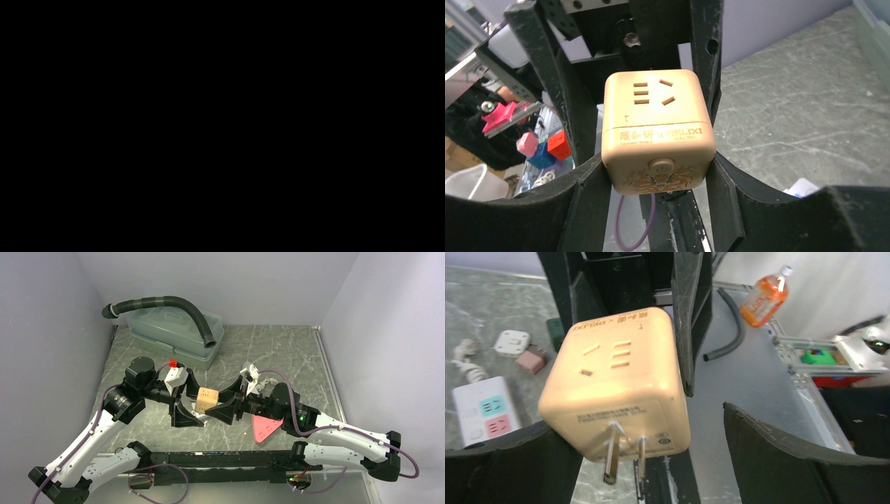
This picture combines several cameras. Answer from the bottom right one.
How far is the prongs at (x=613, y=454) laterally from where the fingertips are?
Left: 0.6 in
